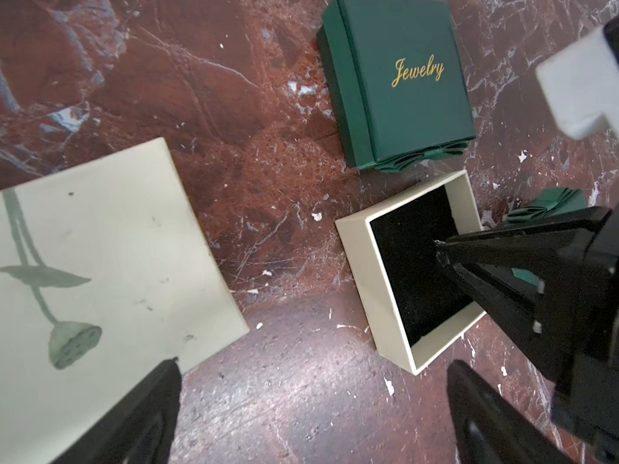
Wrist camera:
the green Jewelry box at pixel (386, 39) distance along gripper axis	5 inches
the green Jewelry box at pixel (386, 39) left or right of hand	Right
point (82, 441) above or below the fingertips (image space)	Below
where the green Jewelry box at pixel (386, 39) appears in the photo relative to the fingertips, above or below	Above
